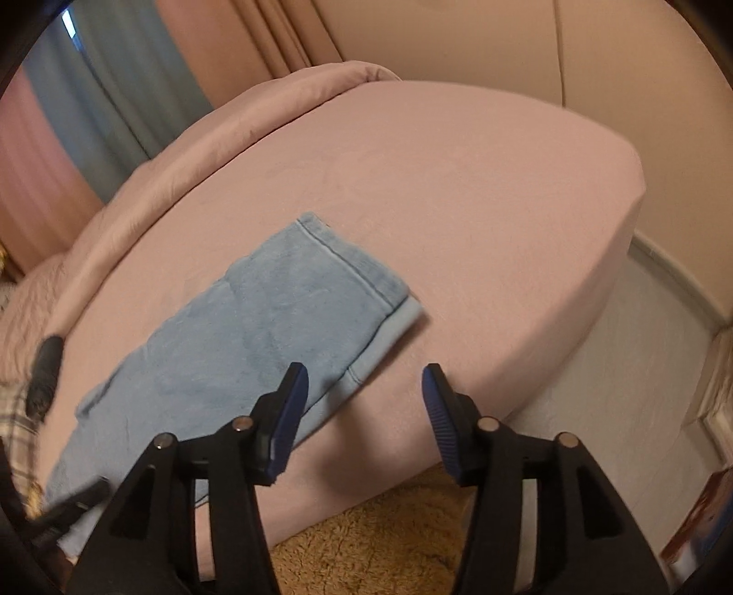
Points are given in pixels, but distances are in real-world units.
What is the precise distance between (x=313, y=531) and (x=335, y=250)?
7.28 inches

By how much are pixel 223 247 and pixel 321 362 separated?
7.92 inches

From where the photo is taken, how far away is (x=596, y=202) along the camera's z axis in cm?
15.3

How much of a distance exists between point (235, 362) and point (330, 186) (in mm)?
188

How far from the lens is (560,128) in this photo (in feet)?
0.712

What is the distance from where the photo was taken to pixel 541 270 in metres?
0.142

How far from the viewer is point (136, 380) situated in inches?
7.81

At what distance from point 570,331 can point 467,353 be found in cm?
7.8

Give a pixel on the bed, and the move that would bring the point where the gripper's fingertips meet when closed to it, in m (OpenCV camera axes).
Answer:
[458,192], offset (0.069, -0.119, 0.070)

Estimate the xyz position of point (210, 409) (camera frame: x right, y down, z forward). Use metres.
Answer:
(-0.103, 0.072, 0.151)

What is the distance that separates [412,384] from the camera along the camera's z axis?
0.133 metres

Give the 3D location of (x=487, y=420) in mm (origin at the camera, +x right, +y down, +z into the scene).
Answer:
(36, 37, 75)

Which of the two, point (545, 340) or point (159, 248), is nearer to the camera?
point (545, 340)

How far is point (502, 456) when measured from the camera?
0.060 m

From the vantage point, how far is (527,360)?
125 millimetres

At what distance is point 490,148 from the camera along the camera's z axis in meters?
0.223

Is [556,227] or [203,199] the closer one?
[556,227]

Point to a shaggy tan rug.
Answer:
[389,540]

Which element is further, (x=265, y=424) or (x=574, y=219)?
(x=574, y=219)

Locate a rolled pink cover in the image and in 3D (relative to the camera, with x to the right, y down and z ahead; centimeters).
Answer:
(275, 105), at (-21.3, -44.7, 50.6)
